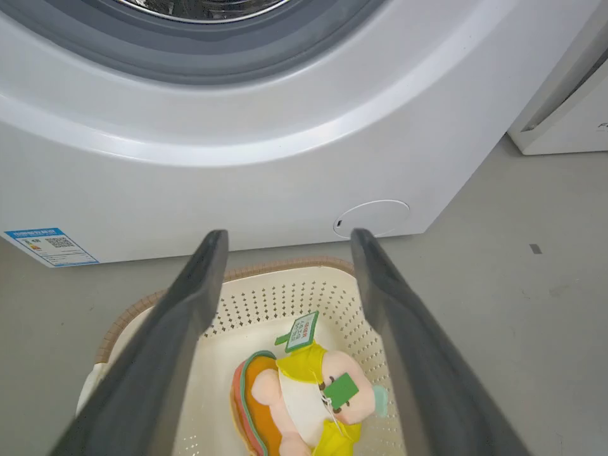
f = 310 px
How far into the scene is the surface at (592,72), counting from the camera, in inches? 20.6 in
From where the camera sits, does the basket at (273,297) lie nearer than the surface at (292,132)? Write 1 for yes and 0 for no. 0
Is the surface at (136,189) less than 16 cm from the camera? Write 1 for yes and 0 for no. 0
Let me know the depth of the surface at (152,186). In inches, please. 13.2 in
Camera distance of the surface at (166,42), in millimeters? 256 mm
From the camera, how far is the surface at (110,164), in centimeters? 29.9 cm
